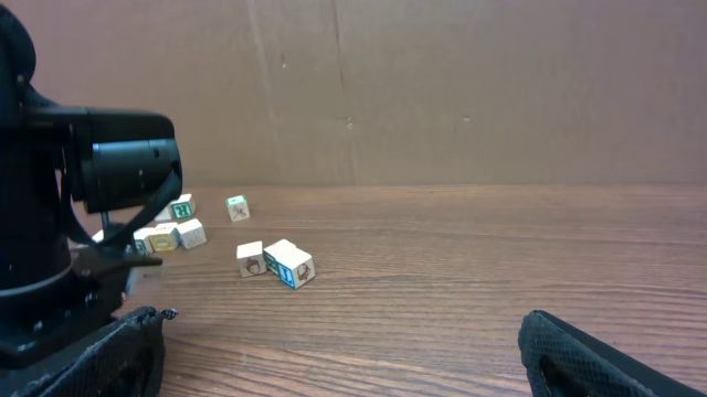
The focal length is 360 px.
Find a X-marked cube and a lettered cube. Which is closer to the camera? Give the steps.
X-marked cube: at (166, 235), depth ≈ 50.5 cm
Lettered cube: at (295, 263), depth ≈ 40.0 cm
Compare the depths: 40.0 < 50.5
Closer to the camera: lettered cube
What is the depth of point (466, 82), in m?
0.54
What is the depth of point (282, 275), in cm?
41.6
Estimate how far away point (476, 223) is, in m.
0.49
